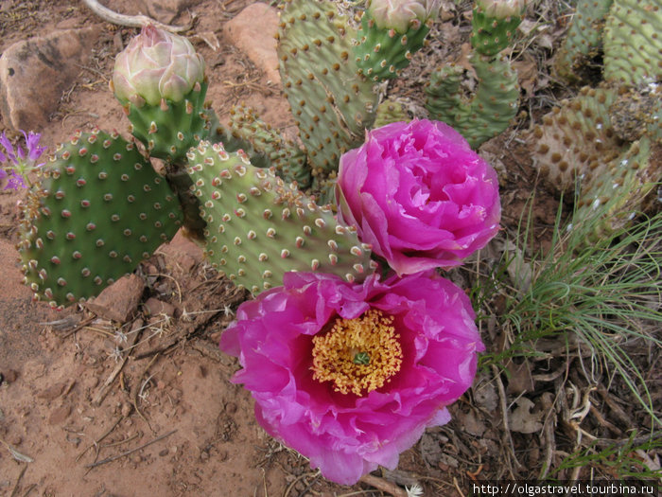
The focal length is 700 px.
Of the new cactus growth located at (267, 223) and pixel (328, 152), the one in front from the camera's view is the new cactus growth located at (267, 223).
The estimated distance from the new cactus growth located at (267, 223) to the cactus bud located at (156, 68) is 5.6 centimetres.
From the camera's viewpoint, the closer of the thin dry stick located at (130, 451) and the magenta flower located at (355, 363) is the magenta flower.
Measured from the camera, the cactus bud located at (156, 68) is 20.3 centimetres away.
